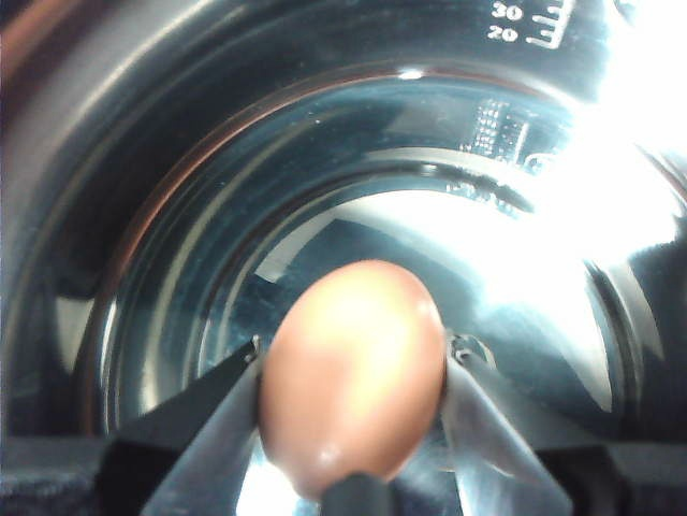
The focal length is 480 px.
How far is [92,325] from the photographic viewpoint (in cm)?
13.8

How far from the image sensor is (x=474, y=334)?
154mm

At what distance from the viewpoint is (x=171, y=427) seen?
0.313 ft

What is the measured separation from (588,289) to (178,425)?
0.399ft

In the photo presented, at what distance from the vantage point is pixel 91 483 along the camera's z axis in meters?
0.08

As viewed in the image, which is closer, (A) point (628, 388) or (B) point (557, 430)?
(B) point (557, 430)

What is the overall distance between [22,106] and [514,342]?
143 millimetres

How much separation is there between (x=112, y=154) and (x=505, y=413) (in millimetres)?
109

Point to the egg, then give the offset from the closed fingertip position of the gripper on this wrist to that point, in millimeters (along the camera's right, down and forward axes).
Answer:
(353, 372), offset (0, -1, -31)

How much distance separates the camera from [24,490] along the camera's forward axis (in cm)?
6.7

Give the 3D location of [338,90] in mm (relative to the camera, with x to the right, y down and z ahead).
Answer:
(-4, -47, 138)

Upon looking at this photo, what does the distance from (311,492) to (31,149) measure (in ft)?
0.31

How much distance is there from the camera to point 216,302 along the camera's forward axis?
161mm

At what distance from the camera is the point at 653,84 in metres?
0.10

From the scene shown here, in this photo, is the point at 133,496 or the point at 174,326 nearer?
the point at 133,496

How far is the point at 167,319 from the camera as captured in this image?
0.497 ft

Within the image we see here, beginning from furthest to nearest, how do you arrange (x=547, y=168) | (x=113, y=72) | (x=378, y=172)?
(x=378, y=172) > (x=547, y=168) > (x=113, y=72)

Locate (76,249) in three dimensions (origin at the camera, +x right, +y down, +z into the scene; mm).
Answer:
(-71, -2, 125)
